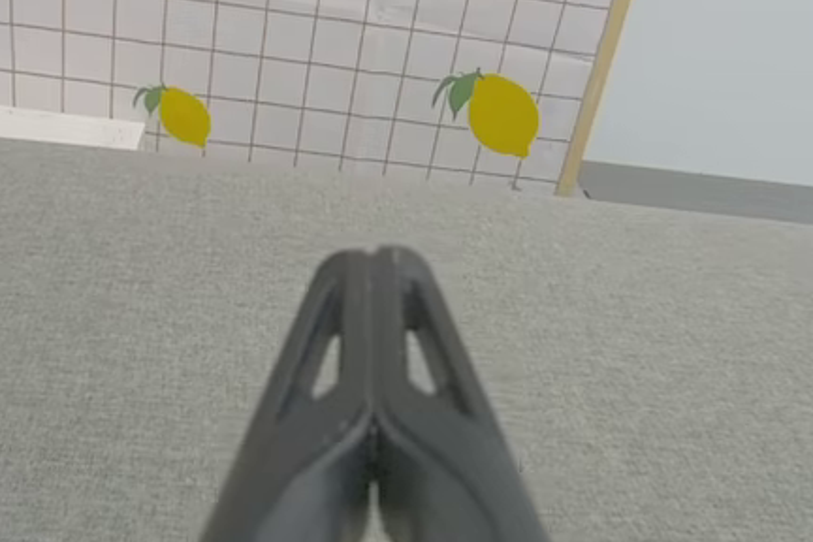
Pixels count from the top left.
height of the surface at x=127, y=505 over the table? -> 0.0 cm
